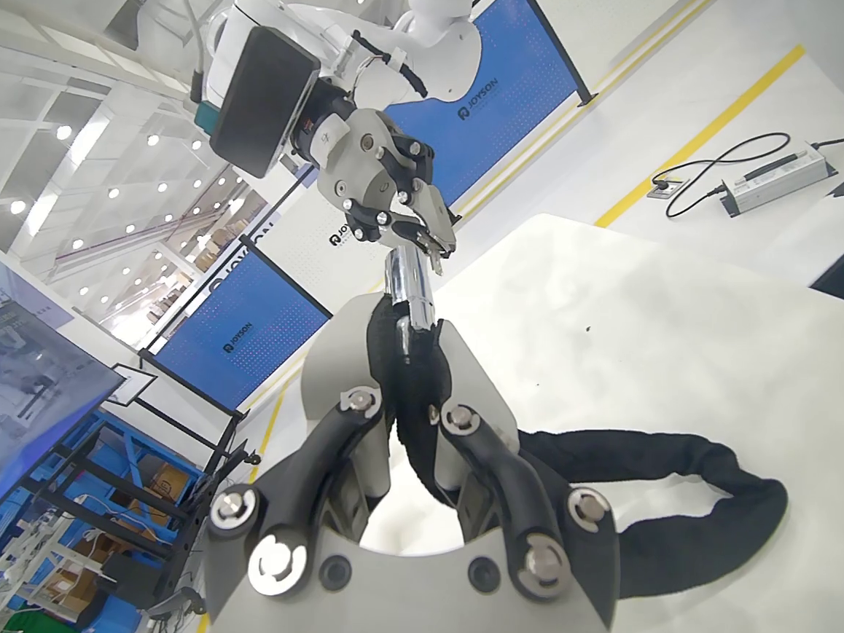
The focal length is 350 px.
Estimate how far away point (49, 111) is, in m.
3.009
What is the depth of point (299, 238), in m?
3.056
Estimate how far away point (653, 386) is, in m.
0.277
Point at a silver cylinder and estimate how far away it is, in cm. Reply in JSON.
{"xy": [406, 264], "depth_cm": 13.2}
